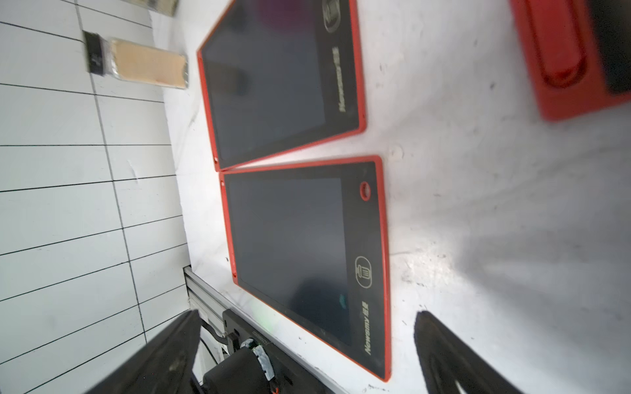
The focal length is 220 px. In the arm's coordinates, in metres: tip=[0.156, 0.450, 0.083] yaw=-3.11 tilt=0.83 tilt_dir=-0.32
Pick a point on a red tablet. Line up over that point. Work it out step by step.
Red tablet: pixel (305, 214)
Going straight down, the gripper lands at: (384, 266)
Gap right in the picture ~ -0.074 m
Gap up in the picture ~ 0.016 m
Picture right, in the arm's axes = (cos(yaw), sin(yaw)) = (cos(-3.11), sin(-3.11)) = (-1.000, -0.032)
Picture up, in the arm's axes = (-sin(yaw), cos(yaw)) = (0.032, -1.000)
Move = gap right * picture right + gap up * picture up = -0.074 * (-1.000, -0.032) + 0.016 * (0.032, -1.000) = (0.075, -0.014) m
Target = tip + move = (0.156, 0.450) + (0.075, -0.014) = (0.231, 0.436) m
Distance to move = sqrt(0.075**2 + (-0.014)**2) = 0.076 m
Lined up before moving (within 0.02 m)? 0.076 >= 0.02, so no
